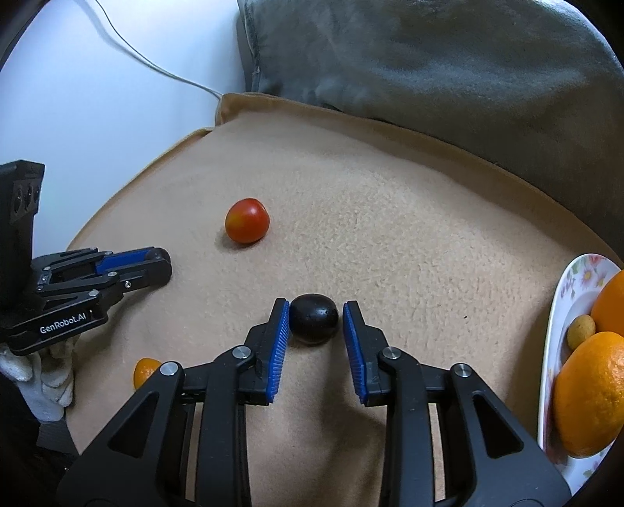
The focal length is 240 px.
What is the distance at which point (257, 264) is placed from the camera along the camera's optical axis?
157 mm

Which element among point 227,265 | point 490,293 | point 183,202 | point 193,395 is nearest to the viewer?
point 193,395

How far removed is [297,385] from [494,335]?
0.113 metres

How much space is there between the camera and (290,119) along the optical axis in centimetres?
26.8

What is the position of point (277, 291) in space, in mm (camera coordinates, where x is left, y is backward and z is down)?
(22, -143, 27)

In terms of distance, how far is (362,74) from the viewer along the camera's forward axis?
0.603 feet

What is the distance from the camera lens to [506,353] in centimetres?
9.3

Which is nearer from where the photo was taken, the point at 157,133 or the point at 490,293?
the point at 490,293

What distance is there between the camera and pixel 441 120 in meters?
0.162

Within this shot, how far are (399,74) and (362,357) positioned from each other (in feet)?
0.683

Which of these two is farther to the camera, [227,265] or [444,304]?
[227,265]

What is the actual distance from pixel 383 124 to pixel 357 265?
0.157m

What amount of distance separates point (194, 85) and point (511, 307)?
1.386ft

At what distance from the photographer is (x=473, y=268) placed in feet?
0.422

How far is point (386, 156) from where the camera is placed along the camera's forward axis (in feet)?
0.661

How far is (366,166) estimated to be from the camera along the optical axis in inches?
7.81

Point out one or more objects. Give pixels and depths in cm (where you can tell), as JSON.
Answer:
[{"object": "small orange fruit", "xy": [145, 370], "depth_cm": 9.8}, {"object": "small yellow fruit", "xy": [581, 325]}, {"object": "cable", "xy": [155, 66]}, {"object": "floral plate", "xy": [562, 312]}]

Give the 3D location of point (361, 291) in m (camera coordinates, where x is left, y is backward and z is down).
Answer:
(-0.028, -0.135, 0.026)
